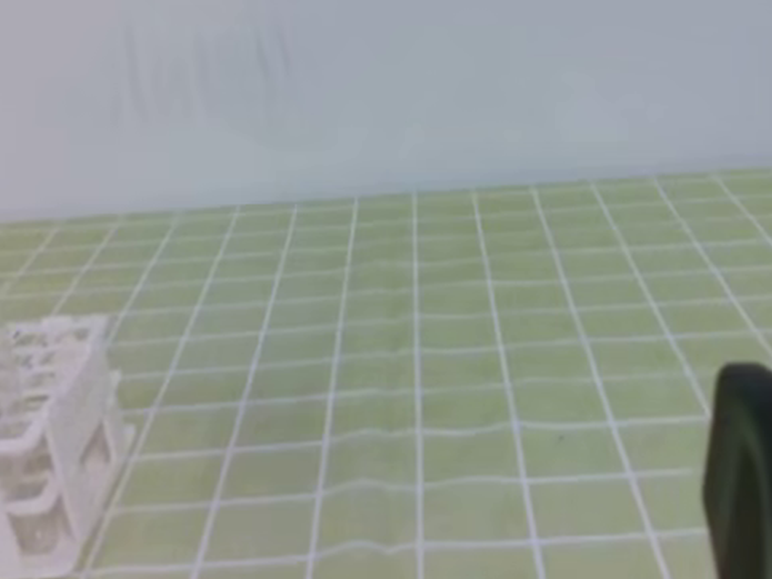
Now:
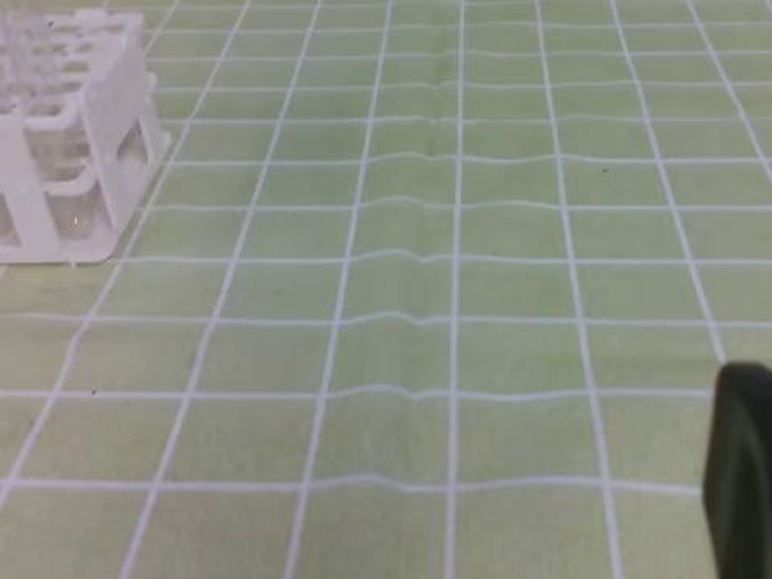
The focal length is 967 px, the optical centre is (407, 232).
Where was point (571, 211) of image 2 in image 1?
[531, 484]
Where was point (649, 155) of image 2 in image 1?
[602, 418]
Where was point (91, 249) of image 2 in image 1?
[54, 563]
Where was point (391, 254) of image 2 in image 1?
[355, 546]
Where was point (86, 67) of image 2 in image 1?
[51, 380]
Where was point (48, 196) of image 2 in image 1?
[11, 517]
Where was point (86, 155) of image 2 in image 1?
[49, 468]
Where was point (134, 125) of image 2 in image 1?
[98, 428]
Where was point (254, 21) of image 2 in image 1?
[217, 296]
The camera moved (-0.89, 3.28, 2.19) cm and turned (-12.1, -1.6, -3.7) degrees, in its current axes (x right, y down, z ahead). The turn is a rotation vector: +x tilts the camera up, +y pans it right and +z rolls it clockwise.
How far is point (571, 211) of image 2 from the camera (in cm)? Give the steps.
Same point in image 1: (531, 484)
Lens distortion: small
Without the rotation = (531, 484) rotated by (12.1, 1.6, 3.7) degrees = (545, 283)
Disparity in y = 283 - 211 = 72 px
Pixels from centre = 283 - 232 = 51 px
Depth = (focal length * move down - pixels from centre * move ahead) / disparity = (967 * 3.28 - 51 * 2.19) / 72 = (3171.76 - 111.69) / 72 = 3060.07 / 72 = 42.5 cm
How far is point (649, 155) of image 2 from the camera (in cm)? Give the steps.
Same point in image 1: (602, 418)
Lens distortion: small
Without the rotation = (602, 418) rotated by (12.1, 1.6, 3.7) degrees = (621, 225)
Disparity in y = 225 - 155 = 70 px
Pixels from centre = 225 - 232 = -7 px
Depth = (focal length * move down - pixels from centre * move ahead) / disparity = (967 * 3.28 - (-7) * 2.19) / 70 = (3171.76 - (-15.33)) / 70 = 3187.09 / 70 = 45.5 cm
